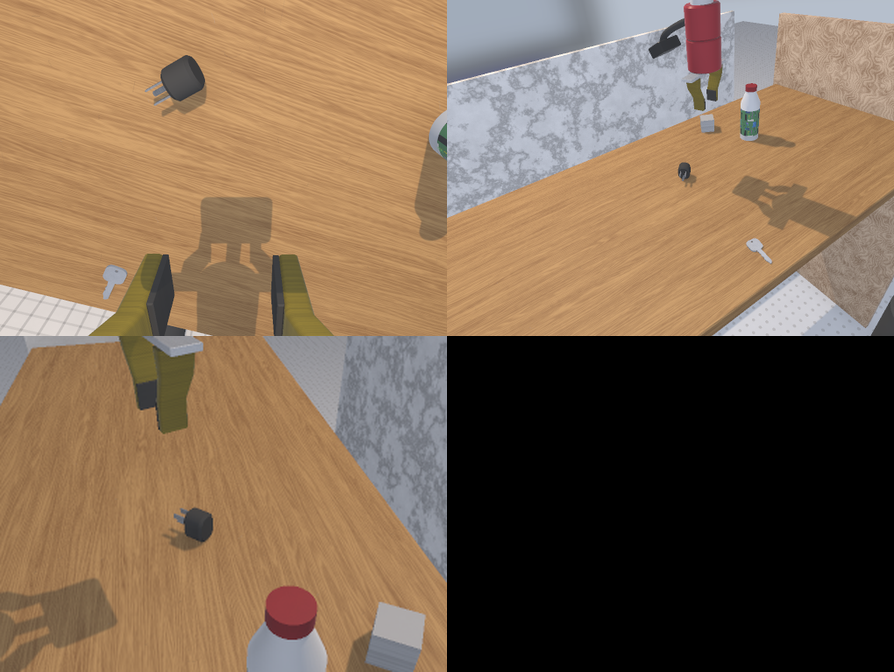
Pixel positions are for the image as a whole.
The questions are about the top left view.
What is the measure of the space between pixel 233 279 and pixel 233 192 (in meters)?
0.123

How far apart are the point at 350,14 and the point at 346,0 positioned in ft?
0.035

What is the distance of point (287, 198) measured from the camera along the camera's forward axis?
33.3cm

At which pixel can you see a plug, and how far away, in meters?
(180,79), 0.247 meters

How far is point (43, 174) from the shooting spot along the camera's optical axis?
13.37 inches

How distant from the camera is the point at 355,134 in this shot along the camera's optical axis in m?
0.295

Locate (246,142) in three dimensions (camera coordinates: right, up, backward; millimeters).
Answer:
(23, 25, -307)

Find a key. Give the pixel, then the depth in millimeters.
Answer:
(113, 278), 398 millimeters

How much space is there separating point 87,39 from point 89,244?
0.226m

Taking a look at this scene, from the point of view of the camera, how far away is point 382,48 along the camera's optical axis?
0.851 feet

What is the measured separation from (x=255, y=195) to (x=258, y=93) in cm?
10.8

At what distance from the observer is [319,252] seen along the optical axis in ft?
1.189

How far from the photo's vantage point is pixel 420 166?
0.999 feet

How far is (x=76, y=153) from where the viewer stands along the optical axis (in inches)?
12.82

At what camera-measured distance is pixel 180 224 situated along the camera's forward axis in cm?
35.7

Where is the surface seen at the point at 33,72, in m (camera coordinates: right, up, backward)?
(-0.166, 0.083, -0.292)
